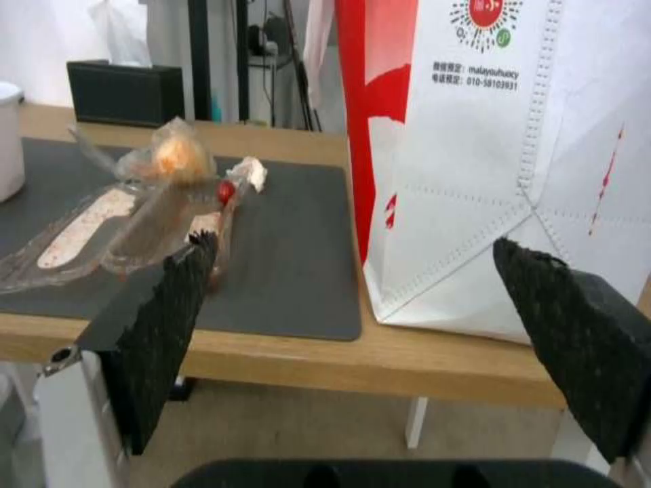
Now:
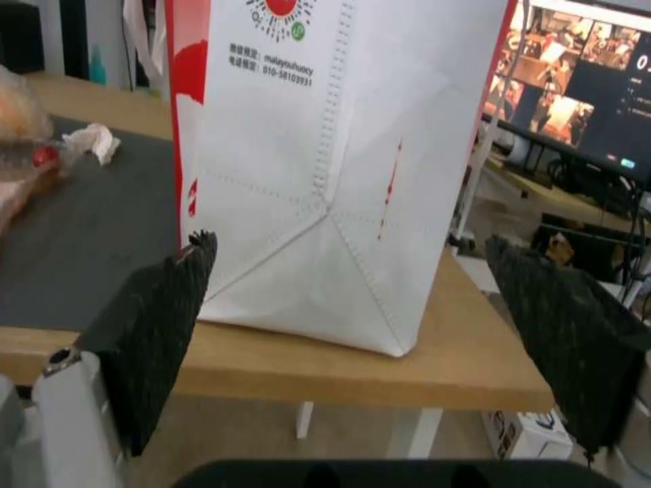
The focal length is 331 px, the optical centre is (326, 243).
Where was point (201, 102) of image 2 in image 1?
[402, 121]
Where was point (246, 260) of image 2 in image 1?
[444, 265]
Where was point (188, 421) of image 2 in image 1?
[304, 425]
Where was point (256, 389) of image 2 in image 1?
[458, 390]
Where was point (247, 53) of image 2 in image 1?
[451, 68]
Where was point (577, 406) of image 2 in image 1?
on the gripper
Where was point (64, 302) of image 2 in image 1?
[276, 313]
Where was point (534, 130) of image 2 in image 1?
out of view
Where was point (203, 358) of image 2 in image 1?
[407, 361]
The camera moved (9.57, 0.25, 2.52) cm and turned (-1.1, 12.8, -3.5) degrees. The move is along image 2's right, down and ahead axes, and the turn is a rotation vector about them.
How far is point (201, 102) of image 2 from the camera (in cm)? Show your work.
In image 1: (402, 121)
Lens distortion: small, but non-square pixels can throw off triangulation
Depth by eye ~ 23.6 cm
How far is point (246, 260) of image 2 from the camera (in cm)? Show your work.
In image 1: (444, 265)
Lens distortion: small
Corrected for the turn = (444, 265) rotated by (1.1, -12.8, 3.5) degrees = (364, 262)
Disparity in x = 364 - 246 = 118 px
Pixels from centre = 364 - 326 = 38 px
Depth = (focal length * move right - pixels from centre * move ahead) / disparity = (331 * 9.57 - 38 * 2.52) / 118 = (3167.67 - 95.76) / 118 = 3071.91 / 118 = 26.0 cm
